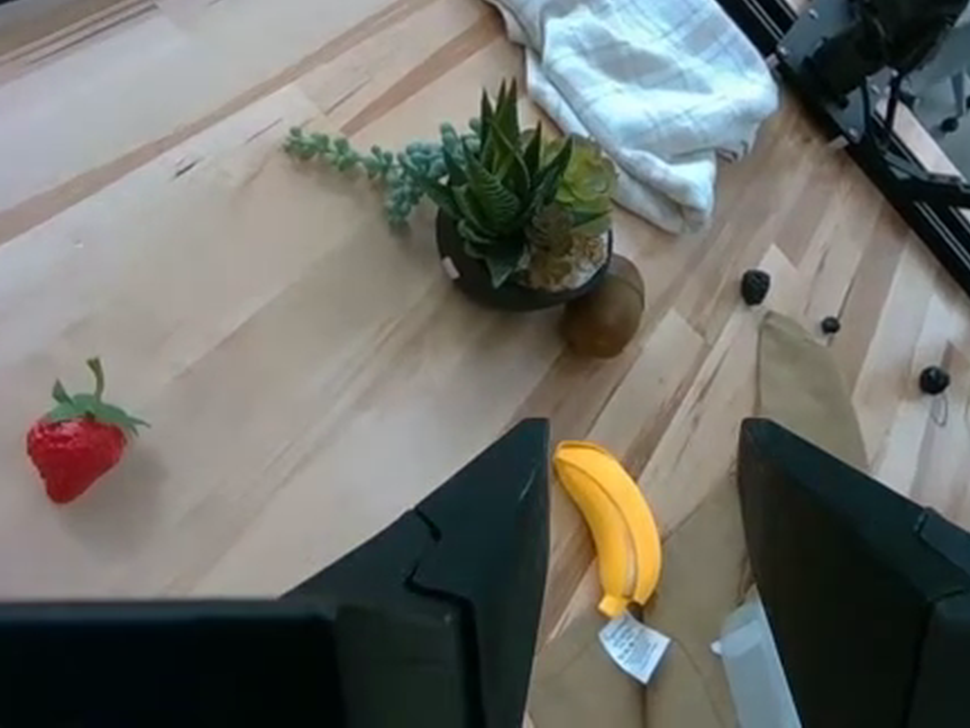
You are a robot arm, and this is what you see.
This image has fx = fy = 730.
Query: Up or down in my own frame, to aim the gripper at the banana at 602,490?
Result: down
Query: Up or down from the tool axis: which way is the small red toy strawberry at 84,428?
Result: down
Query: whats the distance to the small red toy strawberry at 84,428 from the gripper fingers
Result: 26.9 centimetres
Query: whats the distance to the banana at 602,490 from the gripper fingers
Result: 30.3 centimetres
